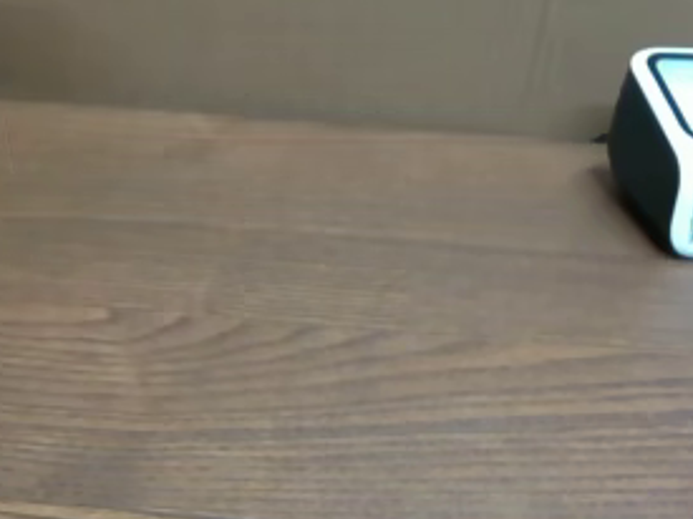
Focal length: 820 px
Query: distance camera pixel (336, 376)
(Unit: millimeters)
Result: 375 millimeters
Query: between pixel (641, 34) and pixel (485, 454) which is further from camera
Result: pixel (641, 34)
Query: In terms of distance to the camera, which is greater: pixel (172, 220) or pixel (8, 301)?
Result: pixel (172, 220)
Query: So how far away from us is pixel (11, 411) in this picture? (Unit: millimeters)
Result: 329 millimeters
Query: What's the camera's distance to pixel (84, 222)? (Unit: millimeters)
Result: 463 millimeters
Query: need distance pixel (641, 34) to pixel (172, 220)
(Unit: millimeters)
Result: 364 millimeters
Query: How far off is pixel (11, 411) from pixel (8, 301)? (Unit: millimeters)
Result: 81 millimeters
